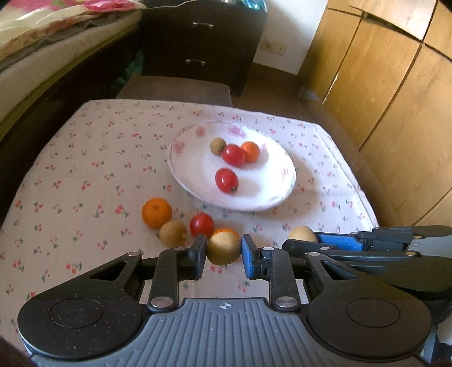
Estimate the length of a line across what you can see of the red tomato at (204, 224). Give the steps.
Physical size ≈ 2.6 cm
Opposite edges: (190, 223), (213, 226)
Size in pixels = √((213 - 190)² + (226 - 223)²) = 23 px
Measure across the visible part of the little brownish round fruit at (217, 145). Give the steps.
Physical size ≈ 2.6 cm
Opposite edges: (213, 153), (221, 138)
Size in pixels = √((221 - 213)² + (153 - 138)²) = 17 px
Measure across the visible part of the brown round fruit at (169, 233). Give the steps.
Physical size ≈ 3.1 cm
Opposite edges: (158, 235), (187, 232)
Size in pixels = √((187 - 158)² + (235 - 232)²) = 29 px
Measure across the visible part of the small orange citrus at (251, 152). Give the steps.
Physical size ≈ 3.4 cm
Opposite edges: (247, 141), (255, 162)
Size in pixels = √((255 - 247)² + (162 - 141)²) = 22 px
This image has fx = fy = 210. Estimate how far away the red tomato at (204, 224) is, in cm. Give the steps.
Distance from the camera = focal length · physical size / size in pixels = 210 · 2.6 / 23 = 23.7 cm
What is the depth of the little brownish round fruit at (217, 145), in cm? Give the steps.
Distance from the camera = focal length · physical size / size in pixels = 210 · 2.6 / 17 = 32.1 cm
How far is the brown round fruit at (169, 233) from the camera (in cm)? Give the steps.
Distance from the camera = focal length · physical size / size in pixels = 210 · 3.1 / 29 = 22.4 cm
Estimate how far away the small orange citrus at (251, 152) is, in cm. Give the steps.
Distance from the camera = focal length · physical size / size in pixels = 210 · 3.4 / 22 = 32.5 cm
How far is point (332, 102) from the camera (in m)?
0.969
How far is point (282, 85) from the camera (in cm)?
135.4
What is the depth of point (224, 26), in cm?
74.7
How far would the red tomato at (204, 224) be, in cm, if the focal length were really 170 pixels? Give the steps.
Distance from the camera = focal length · physical size / size in pixels = 170 · 2.6 / 23 = 19.2 cm
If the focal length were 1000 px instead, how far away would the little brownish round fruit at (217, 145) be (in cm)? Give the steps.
Distance from the camera = focal length · physical size / size in pixels = 1000 · 2.6 / 17 = 152.9 cm
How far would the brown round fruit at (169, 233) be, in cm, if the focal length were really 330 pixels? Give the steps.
Distance from the camera = focal length · physical size / size in pixels = 330 · 3.1 / 29 = 35.3 cm
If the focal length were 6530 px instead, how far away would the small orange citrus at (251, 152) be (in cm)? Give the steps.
Distance from the camera = focal length · physical size / size in pixels = 6530 · 3.4 / 22 = 1009.2 cm
